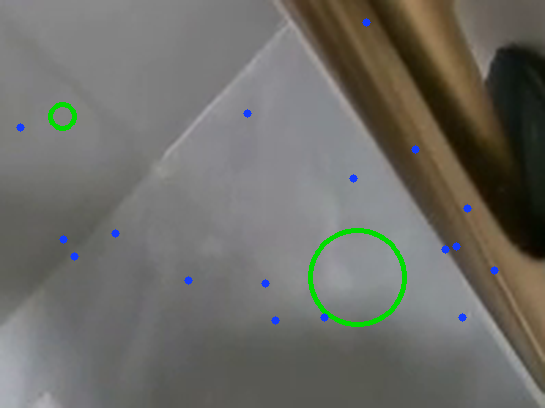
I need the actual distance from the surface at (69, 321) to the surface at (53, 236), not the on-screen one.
9.7 centimetres.
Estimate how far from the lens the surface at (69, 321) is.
88.1 centimetres.
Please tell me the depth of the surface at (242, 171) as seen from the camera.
88.6 centimetres.
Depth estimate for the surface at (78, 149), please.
78.1 centimetres.
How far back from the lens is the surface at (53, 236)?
83.4 centimetres.
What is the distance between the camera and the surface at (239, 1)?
78.3 centimetres.
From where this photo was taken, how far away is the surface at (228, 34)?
79.8 centimetres.
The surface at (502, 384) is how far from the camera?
74.3 centimetres.
